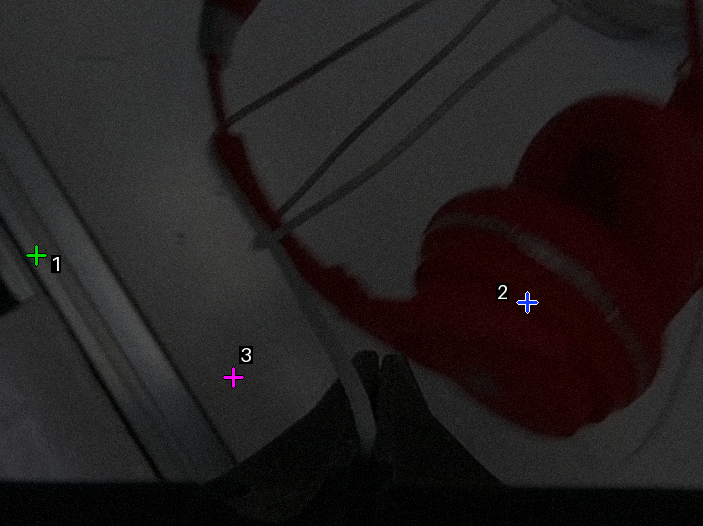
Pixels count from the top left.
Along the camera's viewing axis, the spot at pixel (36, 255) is 43.4 cm out.
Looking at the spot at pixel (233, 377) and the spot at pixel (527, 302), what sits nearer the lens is the spot at pixel (527, 302).
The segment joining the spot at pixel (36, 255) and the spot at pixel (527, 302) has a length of 35.5 cm.
